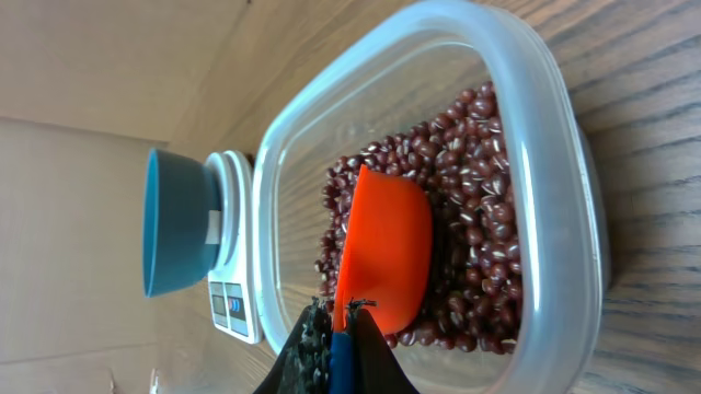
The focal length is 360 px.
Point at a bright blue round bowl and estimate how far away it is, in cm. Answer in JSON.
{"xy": [181, 198], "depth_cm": 34.6}
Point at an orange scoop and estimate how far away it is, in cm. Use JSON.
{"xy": [386, 261], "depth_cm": 11.7}
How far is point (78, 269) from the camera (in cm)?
98.4
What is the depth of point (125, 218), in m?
1.059
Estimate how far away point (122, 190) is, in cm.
105.8
